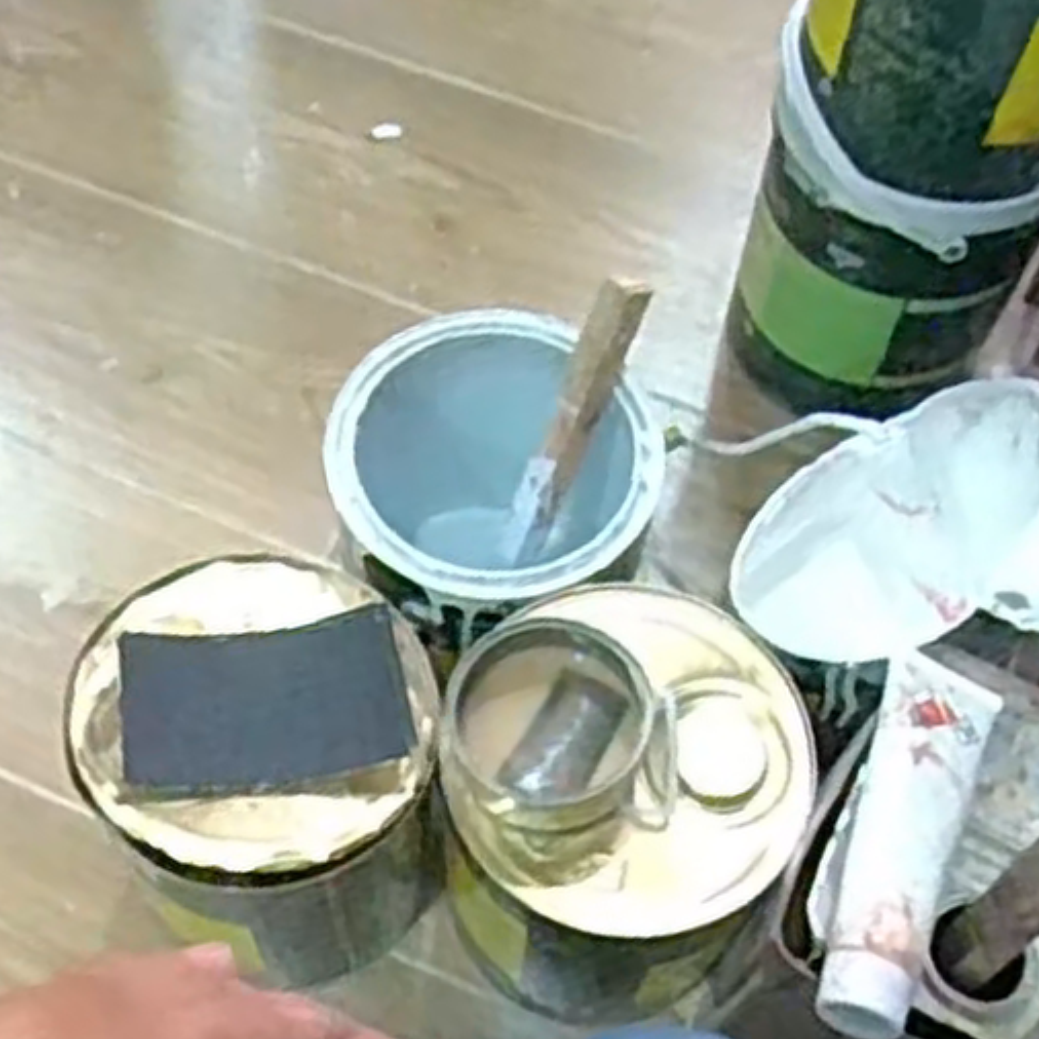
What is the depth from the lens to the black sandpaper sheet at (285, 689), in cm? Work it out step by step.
Edge pixels: (119, 725), (409, 689)
Actual size parallel to the image plane ≈ 12.8 cm
Apparent size = √((409 - 119)² + (725 - 689)²) = 292 px
Focal length ≈ 1460 px
Distance from the camera = focal length · actual size / apparent size = 1460 · 12.8 / 292 = 64.0 cm
